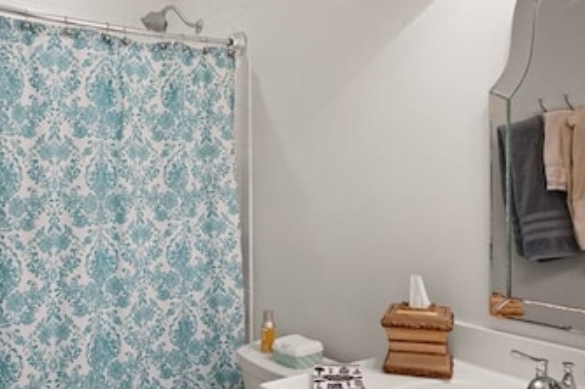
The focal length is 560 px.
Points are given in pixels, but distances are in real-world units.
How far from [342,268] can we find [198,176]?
700 mm

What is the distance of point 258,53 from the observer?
227 cm

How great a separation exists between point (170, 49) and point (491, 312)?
148 cm

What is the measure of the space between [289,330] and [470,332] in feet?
2.67

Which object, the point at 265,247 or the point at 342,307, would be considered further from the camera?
the point at 265,247

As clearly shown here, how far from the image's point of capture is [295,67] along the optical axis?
208 centimetres

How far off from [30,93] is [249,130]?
84 centimetres

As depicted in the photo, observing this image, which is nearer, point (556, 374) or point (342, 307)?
point (556, 374)

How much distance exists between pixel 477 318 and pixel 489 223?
0.25 m

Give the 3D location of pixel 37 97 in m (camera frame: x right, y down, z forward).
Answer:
(-0.86, -0.32, 1.86)

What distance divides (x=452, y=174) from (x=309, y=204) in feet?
2.02

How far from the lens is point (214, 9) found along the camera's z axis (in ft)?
8.35

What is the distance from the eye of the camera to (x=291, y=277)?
2093 millimetres

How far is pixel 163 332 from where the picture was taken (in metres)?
2.06

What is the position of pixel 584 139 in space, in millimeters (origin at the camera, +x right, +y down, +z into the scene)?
(645, -120, 1278)

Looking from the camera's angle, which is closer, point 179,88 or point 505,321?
point 505,321

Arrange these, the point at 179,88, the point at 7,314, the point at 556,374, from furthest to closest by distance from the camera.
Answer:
1. the point at 179,88
2. the point at 7,314
3. the point at 556,374

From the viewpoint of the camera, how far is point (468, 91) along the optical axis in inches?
58.7

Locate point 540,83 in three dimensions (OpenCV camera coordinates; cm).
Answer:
(57, -26, 134)

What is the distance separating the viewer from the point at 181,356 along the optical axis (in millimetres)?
2092

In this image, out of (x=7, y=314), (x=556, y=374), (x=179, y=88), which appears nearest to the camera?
(x=556, y=374)

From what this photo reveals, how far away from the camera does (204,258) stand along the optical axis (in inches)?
85.5

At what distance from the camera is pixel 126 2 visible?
283 cm
